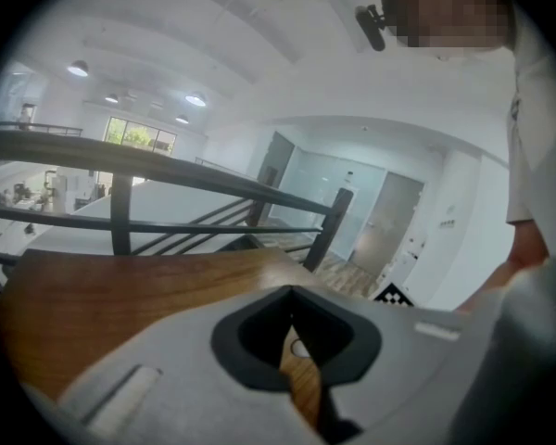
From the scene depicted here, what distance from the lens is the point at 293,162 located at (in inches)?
169.46

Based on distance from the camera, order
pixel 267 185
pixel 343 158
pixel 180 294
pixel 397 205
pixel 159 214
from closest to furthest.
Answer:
pixel 180 294 < pixel 267 185 < pixel 159 214 < pixel 397 205 < pixel 343 158

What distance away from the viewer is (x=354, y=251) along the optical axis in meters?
3.350

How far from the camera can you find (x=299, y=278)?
556mm

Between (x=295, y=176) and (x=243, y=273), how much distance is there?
447.4 centimetres

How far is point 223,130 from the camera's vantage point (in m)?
4.464

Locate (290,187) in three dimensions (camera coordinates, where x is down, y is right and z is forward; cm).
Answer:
(-118.7, 42.3, 464.0)

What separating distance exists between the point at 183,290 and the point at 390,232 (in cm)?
384.8

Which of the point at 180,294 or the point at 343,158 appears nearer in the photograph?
the point at 180,294

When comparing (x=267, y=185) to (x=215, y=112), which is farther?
(x=215, y=112)

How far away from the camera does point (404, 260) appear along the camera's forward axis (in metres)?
1.946

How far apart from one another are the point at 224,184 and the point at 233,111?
460.7 centimetres

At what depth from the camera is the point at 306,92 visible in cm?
181.7

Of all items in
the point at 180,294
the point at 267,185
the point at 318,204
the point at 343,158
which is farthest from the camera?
the point at 343,158

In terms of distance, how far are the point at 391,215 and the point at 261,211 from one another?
3.035m

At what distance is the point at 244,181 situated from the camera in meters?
0.553

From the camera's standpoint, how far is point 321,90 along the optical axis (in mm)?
1632

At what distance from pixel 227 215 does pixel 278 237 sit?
4.300 ft

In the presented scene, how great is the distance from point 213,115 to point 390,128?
6353mm

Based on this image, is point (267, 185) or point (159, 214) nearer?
point (267, 185)

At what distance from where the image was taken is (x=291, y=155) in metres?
4.144

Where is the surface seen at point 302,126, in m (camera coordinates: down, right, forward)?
(-2.875, 0.713, 3.616)

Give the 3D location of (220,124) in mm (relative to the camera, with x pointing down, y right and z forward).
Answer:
(-3426, -2084, 4114)
